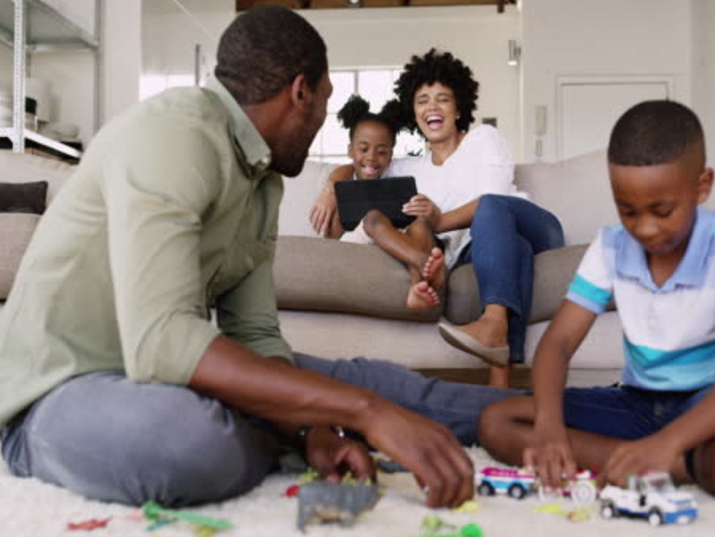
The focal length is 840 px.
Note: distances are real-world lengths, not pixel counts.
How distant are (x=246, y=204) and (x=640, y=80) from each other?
21.7ft

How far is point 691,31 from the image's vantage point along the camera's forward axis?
699 cm

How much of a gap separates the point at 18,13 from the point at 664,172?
13.7ft

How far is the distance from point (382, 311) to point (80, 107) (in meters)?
3.70

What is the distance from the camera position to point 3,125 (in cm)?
450

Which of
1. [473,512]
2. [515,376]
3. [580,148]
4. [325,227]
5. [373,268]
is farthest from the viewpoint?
[580,148]

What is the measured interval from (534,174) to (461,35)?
18.8 ft

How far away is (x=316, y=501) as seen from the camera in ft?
3.17

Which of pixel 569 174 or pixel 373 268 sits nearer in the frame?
pixel 373 268

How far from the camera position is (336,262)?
241cm

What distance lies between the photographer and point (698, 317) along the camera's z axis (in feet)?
3.92

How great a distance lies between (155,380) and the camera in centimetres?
101

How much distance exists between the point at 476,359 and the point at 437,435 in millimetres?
1457

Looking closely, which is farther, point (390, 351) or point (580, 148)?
point (580, 148)

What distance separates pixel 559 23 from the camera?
7.20m

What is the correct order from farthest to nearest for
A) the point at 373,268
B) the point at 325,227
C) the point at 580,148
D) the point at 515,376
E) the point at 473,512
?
the point at 580,148
the point at 515,376
the point at 325,227
the point at 373,268
the point at 473,512

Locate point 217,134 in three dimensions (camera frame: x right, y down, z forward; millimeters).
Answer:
(-181, -173, 1099)

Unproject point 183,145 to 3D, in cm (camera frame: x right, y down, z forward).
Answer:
(-21, -15, 104)

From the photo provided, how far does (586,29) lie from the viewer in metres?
7.18

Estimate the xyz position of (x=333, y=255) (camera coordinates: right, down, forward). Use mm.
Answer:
(-68, -37, 2426)

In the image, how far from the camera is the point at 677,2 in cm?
705

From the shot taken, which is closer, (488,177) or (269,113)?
(269,113)

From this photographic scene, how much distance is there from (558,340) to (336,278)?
1185mm
